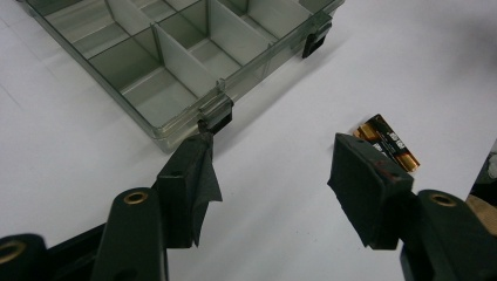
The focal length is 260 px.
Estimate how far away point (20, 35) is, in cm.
19.4
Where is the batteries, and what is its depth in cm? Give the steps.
Pixel: (387, 143)
Opposite edges: (363, 122), (413, 171)
Size in pixels = √((413 − 363)² + (171 − 122)²) = 70 px
Actual size ≈ 5.0 cm
Distance = focal length × actual size / size in pixels = 260 × 5.0 / 70 = 18.6 cm
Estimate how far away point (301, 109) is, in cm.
20.6
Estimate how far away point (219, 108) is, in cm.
16.0
